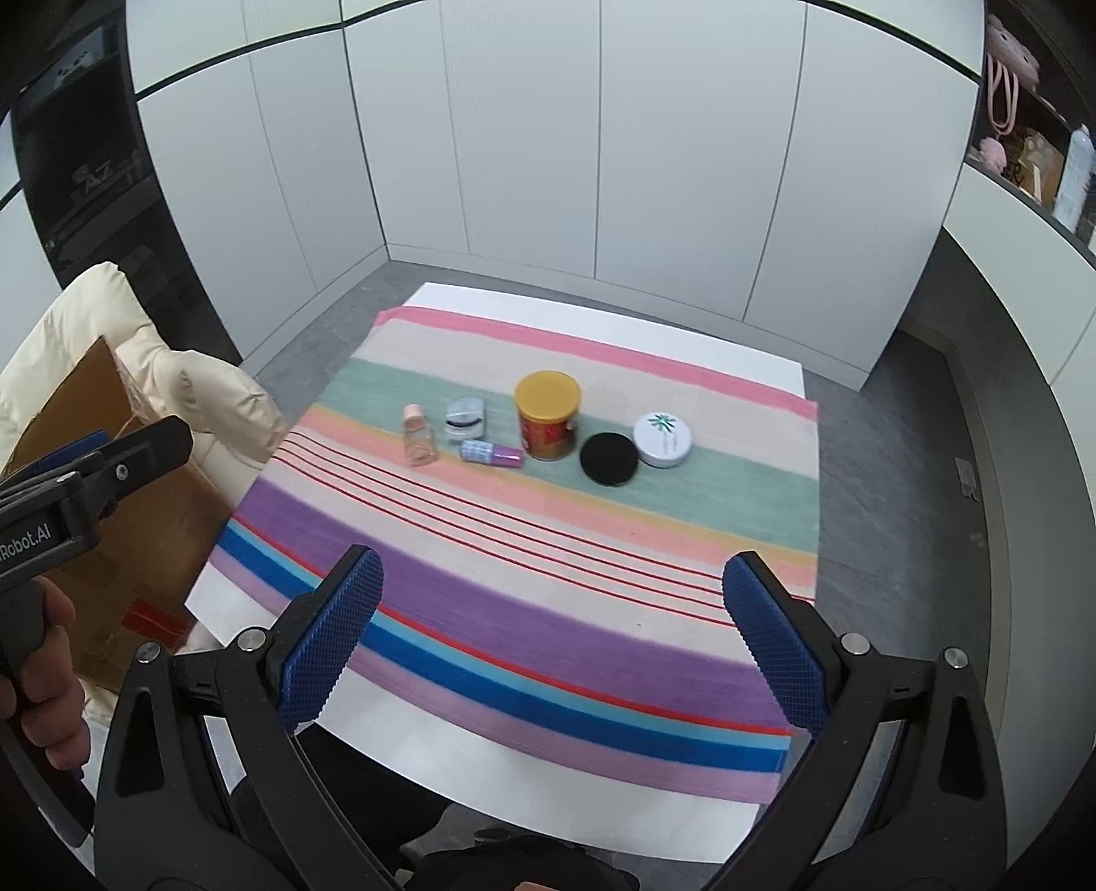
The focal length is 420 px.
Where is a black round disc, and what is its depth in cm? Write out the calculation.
Pixel: (609, 459)
Endpoints: (579, 459), (638, 459)
Size in pixels = 638 - 579 = 59 px
Real size ≈ 5.4 cm
Distance = focal length · real size / size in pixels = 420 · 5.4 / 59 = 38.4 cm
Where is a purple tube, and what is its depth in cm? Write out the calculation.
Pixel: (492, 453)
Endpoints: (460, 448), (524, 458)
Size in pixels = √((524 - 460)² + (458 - 448)²) = 65 px
Real size ≈ 6.0 cm
Distance = focal length · real size / size in pixels = 420 · 6.0 / 65 = 38.8 cm
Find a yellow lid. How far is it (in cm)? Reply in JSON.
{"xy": [548, 414], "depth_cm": 34.6}
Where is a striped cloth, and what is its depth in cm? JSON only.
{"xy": [548, 570], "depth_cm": 32.5}
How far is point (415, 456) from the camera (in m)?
0.395
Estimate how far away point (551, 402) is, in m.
0.354
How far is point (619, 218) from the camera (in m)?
1.057
